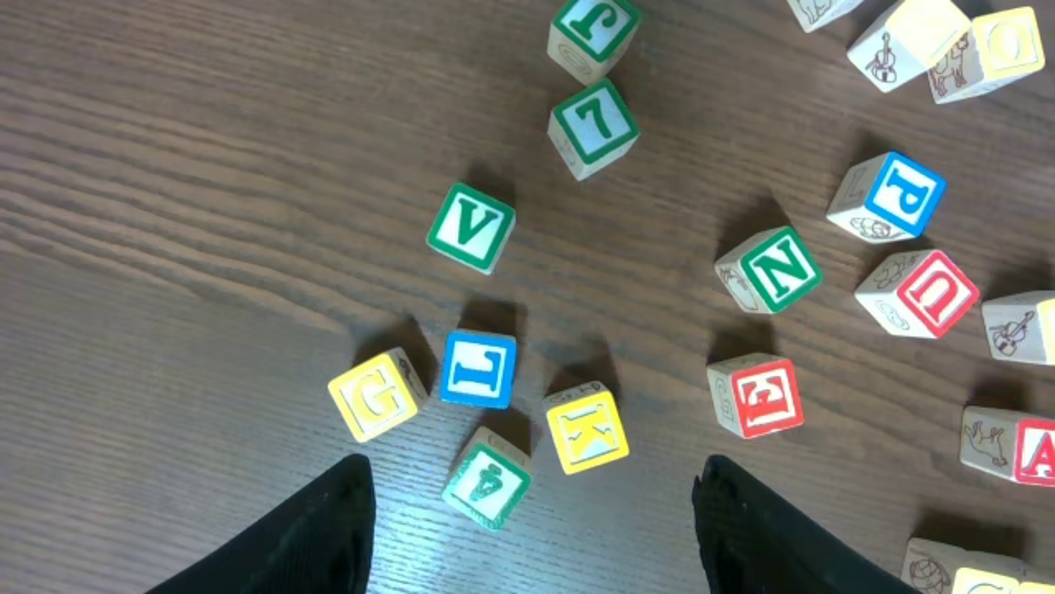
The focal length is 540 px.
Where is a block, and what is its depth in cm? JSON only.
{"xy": [595, 132], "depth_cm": 23.6}
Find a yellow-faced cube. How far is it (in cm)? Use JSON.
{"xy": [379, 393], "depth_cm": 23.1}
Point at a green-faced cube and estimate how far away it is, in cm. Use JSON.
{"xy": [767, 271], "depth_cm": 23.7}
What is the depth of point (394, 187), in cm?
26.2
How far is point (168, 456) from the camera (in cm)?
25.7
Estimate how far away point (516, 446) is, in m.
0.263
